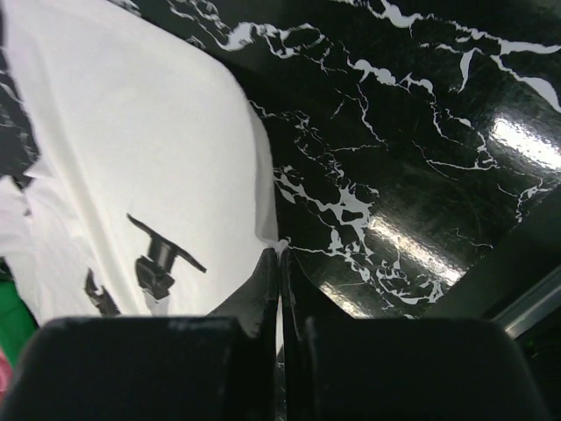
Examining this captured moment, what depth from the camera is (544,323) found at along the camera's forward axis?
8.77 inches

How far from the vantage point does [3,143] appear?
0.48 meters

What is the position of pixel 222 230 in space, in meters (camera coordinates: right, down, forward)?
(-0.060, 0.015, 0.335)

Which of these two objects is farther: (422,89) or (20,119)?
(20,119)

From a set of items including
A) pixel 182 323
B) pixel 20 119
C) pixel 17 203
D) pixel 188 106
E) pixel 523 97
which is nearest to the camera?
pixel 182 323

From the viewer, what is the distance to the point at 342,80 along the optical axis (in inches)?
9.17

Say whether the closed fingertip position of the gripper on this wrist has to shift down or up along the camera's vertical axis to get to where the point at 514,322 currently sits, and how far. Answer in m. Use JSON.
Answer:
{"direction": "down", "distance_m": 0.055}

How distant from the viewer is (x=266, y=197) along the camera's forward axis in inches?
11.66

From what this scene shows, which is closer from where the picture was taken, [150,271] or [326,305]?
[326,305]

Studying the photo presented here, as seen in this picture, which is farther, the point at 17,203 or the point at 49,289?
the point at 49,289

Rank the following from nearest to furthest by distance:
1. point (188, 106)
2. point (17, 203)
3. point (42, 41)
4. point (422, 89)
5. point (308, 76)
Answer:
point (422, 89) < point (308, 76) < point (188, 106) < point (42, 41) < point (17, 203)

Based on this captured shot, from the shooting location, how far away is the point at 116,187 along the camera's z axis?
388mm

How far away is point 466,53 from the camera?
19.5 cm

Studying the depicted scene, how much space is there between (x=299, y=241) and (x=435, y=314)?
120mm

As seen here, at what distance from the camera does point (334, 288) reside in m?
0.29

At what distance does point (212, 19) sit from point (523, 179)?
0.24 meters

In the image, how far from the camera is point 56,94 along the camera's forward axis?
1.262ft

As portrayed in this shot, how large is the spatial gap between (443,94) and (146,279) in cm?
37.3

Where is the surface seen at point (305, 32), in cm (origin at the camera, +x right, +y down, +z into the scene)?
(1.5, -12.5, 23.4)

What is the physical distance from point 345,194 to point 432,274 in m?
0.09

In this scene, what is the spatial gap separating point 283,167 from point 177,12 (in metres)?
0.15

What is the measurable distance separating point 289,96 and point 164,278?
26.4cm

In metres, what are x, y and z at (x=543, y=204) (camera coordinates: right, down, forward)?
(0.156, -0.006, 0.203)

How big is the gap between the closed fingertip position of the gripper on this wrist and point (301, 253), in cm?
15.1

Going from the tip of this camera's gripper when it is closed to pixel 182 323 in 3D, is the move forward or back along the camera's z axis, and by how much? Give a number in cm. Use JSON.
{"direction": "back", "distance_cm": 11.5}

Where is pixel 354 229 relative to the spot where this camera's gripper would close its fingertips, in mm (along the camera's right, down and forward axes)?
(57, -8, 118)

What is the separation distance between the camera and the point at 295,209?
0.29 m
